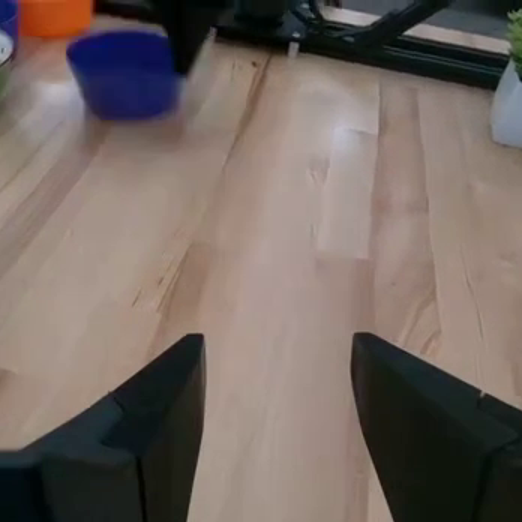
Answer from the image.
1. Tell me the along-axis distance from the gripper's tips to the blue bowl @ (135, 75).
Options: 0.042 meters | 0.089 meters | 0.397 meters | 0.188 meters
0.397 meters
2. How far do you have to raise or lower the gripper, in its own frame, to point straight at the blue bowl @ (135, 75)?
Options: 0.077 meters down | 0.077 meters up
0.077 meters up
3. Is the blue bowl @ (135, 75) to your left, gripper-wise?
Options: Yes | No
Yes
